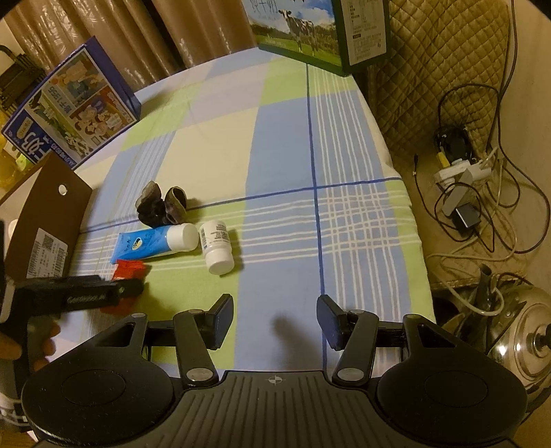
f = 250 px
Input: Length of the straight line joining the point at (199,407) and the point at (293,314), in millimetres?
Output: roughly 167 mm
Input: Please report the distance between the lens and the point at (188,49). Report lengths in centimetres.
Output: 115.2 cm.
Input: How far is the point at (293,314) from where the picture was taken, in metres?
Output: Roughly 0.207 m from the viewpoint.
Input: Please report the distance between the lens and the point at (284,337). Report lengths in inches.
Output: I'd say 7.8 in.
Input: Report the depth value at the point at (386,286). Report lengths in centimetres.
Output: The point at (386,286) sits about 19.6 cm away.
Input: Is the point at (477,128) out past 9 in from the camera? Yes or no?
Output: Yes.
